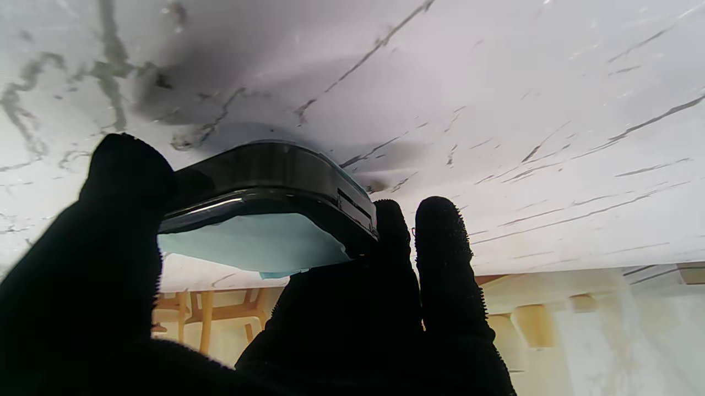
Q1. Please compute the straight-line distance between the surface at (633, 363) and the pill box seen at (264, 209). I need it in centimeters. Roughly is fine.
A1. 52 centimeters

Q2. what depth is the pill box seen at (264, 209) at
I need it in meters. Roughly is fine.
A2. 0.09 meters

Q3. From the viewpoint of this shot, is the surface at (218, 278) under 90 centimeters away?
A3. yes

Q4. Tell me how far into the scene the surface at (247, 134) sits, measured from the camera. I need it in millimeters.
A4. 103 millimeters

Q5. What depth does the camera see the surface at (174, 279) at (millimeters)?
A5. 377 millimeters

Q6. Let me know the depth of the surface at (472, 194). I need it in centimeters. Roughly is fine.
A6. 16 centimeters

